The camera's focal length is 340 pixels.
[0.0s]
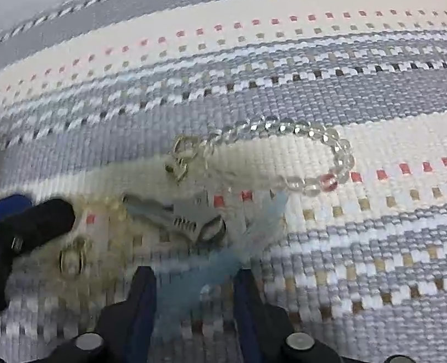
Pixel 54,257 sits 15.1 centimeters from the camera.
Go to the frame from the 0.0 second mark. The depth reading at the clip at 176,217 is 14.3 centimeters.
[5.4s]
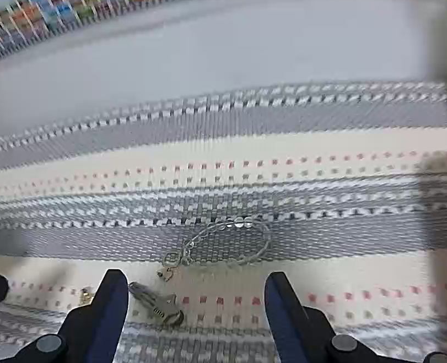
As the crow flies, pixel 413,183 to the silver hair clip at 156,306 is 22.8 centimeters.
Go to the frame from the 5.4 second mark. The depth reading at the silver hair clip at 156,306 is 23.1 centimeters.
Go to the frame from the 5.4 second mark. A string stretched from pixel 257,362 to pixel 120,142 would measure 25.8 centimeters.
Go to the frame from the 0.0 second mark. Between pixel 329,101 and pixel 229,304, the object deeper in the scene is pixel 329,101.
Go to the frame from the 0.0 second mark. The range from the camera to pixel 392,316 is 11.6 centimeters.
